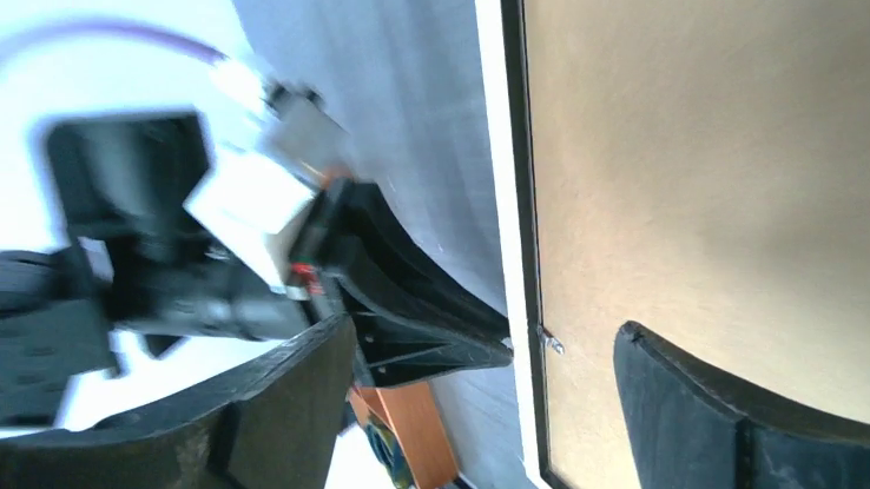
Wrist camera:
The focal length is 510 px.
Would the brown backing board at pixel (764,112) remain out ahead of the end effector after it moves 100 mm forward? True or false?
false
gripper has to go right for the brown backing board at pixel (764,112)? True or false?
true
